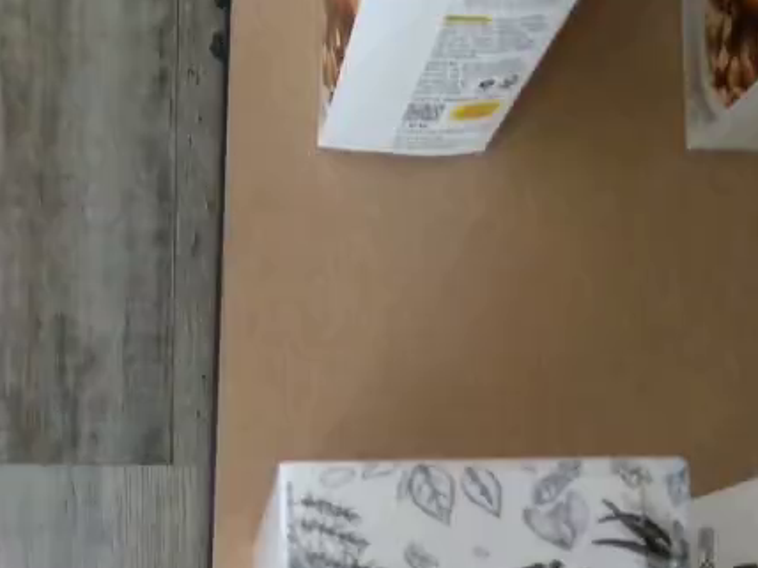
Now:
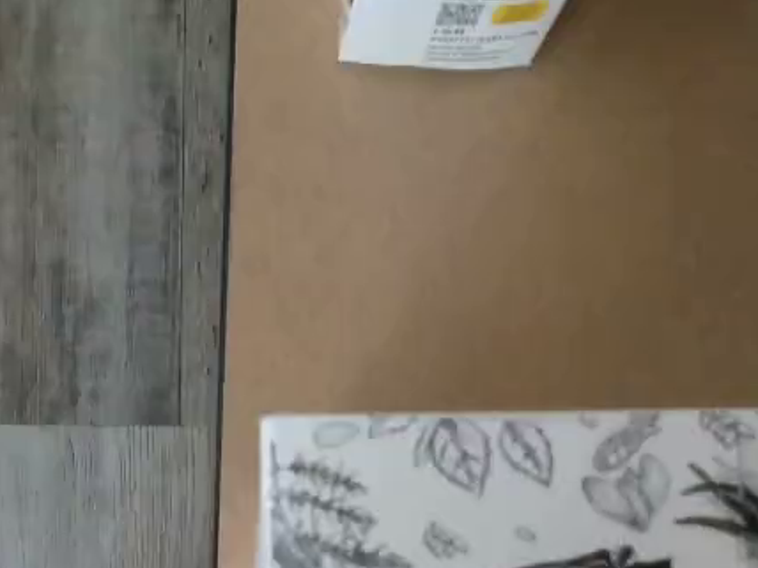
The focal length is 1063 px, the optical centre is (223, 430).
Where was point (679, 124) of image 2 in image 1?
[613, 205]
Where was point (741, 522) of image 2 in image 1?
[642, 543]
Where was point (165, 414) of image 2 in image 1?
[158, 454]
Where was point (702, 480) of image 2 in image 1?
[612, 511]
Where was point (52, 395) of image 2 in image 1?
[55, 437]
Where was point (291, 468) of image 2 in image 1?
[303, 502]
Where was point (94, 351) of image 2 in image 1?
[94, 397]
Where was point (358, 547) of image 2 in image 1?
[355, 563]
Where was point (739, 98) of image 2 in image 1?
[665, 182]
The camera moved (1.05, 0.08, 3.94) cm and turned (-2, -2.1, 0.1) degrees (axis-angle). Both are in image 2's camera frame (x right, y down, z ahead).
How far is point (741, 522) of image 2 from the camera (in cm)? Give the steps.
In image 1: (642, 543)
Lens distortion: small
Corrected for the turn = (642, 543) rotated by (2, 2.1, -0.1) degrees = (686, 506)
Shift in x = 686 - 741 = -55 px
Pixels from centre = 686 - 223 = 463 px
Depth = (focal length * move right - pixels from centre * move ahead) / shift = (1063 * 1.05 - 463 * 3.94) / (-55) = (1116.15 - 1824.22) / (-55) = -708.07 / (-55) = 12.9 cm
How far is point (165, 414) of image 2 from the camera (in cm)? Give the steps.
In image 1: (158, 454)
Lens distortion: small
Corrected for the turn = (158, 454) rotated by (2, 2.1, -0.1) degrees = (197, 417)
Shift in x = 197 - 165 = 32 px
Pixels from centre = 197 - 223 = -26 px
Depth = (focal length * move right - pixels from centre * move ahead) / shift = (1063 * 1.05 - (-26) * 3.94) / 32 = (1116.15 - (-102.44)) / 32 = 1218.59 / 32 = 38.1 cm
